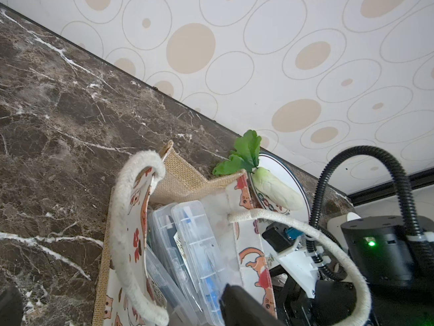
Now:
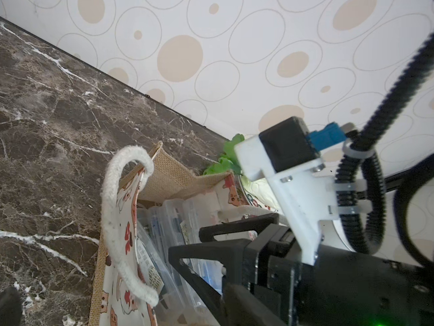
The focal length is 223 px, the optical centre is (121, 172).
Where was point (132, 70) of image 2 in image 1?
[139, 61]
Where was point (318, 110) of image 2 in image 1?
[337, 104]
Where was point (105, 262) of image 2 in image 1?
[110, 265]
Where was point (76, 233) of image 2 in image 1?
[79, 235]
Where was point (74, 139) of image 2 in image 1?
[78, 134]
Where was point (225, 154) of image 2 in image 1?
[236, 151]
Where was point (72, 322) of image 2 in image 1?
out of view
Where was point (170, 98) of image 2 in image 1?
[179, 91]
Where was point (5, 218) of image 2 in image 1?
[6, 219]
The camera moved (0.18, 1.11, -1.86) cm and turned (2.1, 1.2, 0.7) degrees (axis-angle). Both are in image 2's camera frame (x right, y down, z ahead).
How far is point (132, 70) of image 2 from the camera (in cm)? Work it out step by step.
Match in image 1: (139, 61)
Lens distortion: small, but non-square pixels can throw off triangulation
Depth by eye ≈ 56.5 cm
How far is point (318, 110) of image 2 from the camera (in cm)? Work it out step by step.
Match in image 1: (337, 104)
Lens distortion: small
Corrected for the turn = (337, 104) rotated by (-2.1, -1.2, -0.7) degrees = (325, 112)
Disparity in x = 325 − 318 = 7 px, too small to triangulate
Depth by eye ≈ 57.6 cm
